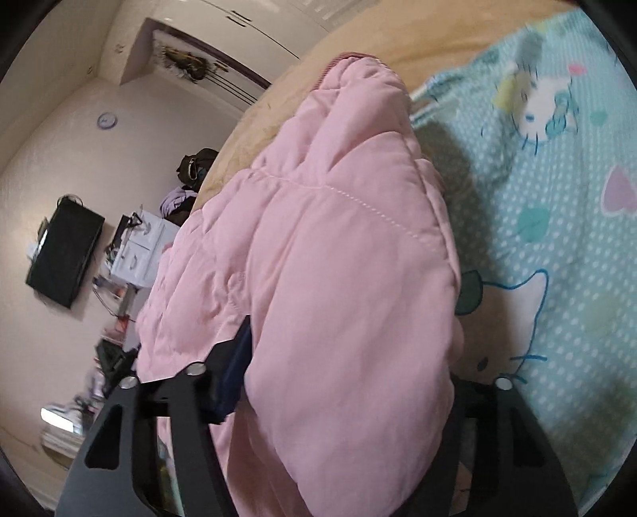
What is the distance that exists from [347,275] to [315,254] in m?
0.015

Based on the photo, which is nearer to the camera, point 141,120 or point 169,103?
point 141,120

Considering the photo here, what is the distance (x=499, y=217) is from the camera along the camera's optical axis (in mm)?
105

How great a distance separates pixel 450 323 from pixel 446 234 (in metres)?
0.033

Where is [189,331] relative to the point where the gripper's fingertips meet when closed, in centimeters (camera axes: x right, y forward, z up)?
(-8.4, 1.0, -0.9)

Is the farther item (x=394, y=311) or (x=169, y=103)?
(x=169, y=103)

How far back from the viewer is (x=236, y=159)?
70.8 cm

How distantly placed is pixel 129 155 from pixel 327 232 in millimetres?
2672

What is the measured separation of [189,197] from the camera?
169.6cm

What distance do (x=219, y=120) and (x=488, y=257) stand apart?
3419 millimetres

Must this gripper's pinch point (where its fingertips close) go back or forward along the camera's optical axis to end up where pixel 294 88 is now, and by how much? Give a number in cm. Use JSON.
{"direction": "forward", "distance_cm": 51.2}

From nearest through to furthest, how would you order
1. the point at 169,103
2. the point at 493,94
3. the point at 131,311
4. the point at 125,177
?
the point at 493,94 < the point at 131,311 < the point at 125,177 < the point at 169,103

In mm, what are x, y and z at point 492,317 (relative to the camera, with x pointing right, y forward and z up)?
(84, 92, -27)

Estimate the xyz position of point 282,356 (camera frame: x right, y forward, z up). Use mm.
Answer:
(-10, 71, -29)

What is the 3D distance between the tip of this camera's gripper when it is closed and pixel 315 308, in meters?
0.061

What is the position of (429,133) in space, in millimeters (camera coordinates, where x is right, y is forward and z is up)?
(90, 161, 102)

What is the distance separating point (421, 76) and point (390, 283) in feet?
0.873

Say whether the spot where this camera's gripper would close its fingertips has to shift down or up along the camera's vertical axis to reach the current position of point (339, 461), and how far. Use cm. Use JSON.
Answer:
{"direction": "down", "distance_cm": 2.0}

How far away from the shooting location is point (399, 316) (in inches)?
2.56

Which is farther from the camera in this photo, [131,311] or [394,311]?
[131,311]

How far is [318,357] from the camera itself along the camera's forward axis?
0.066 meters

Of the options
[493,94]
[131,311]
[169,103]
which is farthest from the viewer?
[169,103]

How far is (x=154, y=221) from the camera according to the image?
1518 millimetres

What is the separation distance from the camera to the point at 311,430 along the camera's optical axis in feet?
0.192

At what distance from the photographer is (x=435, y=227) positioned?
0.257ft

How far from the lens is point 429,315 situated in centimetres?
6.3

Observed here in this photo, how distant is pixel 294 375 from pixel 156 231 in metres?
1.880
